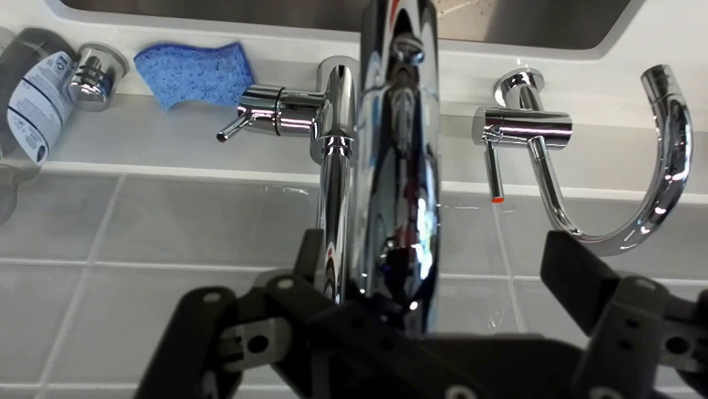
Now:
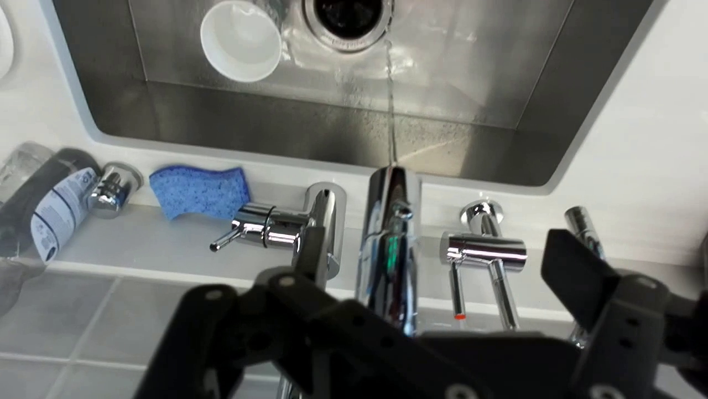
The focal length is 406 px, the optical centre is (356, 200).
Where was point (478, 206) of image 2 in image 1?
[515, 76]
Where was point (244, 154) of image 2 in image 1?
[240, 26]
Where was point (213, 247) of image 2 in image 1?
[221, 137]
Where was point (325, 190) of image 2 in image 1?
[340, 66]
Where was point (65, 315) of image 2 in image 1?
[73, 217]
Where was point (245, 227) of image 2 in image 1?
[253, 113]
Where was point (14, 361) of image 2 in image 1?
[30, 266]
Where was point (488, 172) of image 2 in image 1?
[523, 34]
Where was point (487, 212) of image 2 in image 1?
[526, 83]
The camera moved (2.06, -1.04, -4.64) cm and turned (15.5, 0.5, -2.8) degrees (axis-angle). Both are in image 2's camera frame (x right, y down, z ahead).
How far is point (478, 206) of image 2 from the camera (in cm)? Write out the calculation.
In image 1: (515, 76)
Lens distortion: small
Corrected for the turn = (515, 76) rotated by (-15.5, -0.5, 2.8) degrees = (508, 197)
Parallax in x = 508 − 478 = 30 px
Pixels from centre = 508 − 356 = 152 px
Depth = (focal length × move right − pixels from centre × move ahead) ÷ parallax = (406 × 2.06 − 152 × (-4.64)) ÷ 30 = (836.36 − (-705.28)) ÷ 30 = 1541.64 ÷ 30 = 51.4 cm
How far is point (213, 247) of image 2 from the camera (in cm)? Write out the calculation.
In image 1: (221, 137)
Lens distortion: small
Corrected for the turn = (221, 137) rotated by (-15.5, -0.5, 2.8) degrees = (219, 241)
Parallax in x = 219 − 213 = 6 px, too small to triangulate
Depth ≈ 39.3 cm
